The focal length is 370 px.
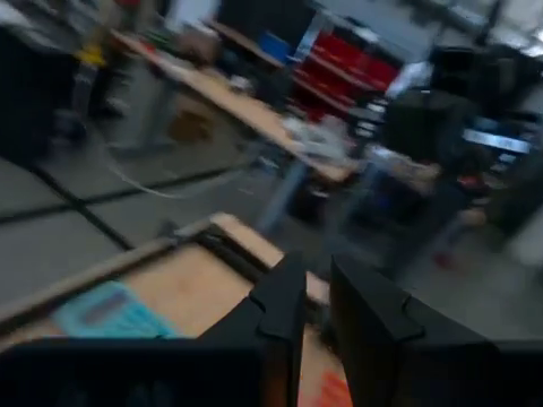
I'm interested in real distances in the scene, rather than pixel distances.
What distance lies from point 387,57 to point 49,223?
4476 mm

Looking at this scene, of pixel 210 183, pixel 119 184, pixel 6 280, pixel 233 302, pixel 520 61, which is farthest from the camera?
pixel 210 183

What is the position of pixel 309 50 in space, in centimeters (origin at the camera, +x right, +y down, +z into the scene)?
(52.2, -208.7, 497.4)

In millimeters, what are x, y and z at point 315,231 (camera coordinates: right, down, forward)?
(376, 237, 3122)

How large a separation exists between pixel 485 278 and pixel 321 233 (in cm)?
251.4

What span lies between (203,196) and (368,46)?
11.167 ft

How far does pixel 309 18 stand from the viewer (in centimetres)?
473.1

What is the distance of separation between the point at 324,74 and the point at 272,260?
4666 mm

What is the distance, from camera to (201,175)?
10.302 ft

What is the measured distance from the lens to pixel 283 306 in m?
0.070

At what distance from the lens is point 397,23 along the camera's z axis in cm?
468.6

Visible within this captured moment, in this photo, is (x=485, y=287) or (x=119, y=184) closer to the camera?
(x=119, y=184)

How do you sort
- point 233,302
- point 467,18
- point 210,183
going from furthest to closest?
point 467,18
point 210,183
point 233,302

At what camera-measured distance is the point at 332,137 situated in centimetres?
259.2

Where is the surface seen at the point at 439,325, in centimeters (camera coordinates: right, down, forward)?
(2.9, 2.1, 6.2)

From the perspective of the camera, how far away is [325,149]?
2513mm

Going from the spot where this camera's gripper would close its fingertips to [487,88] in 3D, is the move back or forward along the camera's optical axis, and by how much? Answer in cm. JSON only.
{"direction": "forward", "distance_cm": 22.3}

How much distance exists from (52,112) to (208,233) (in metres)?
1.984

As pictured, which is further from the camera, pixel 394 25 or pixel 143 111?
pixel 394 25

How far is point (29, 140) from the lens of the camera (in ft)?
7.280

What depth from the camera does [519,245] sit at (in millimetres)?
4847

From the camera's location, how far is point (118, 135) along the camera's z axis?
3079 millimetres

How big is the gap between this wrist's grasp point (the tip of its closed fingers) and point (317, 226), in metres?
3.134

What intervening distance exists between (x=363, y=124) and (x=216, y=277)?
466 mm

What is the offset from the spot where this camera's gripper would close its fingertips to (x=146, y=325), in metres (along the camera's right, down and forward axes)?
(-0.195, 0.156, 0.426)

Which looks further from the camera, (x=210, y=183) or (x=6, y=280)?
(x=210, y=183)

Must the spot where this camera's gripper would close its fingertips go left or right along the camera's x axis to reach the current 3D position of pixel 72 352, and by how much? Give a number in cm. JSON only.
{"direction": "left", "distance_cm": 3.4}
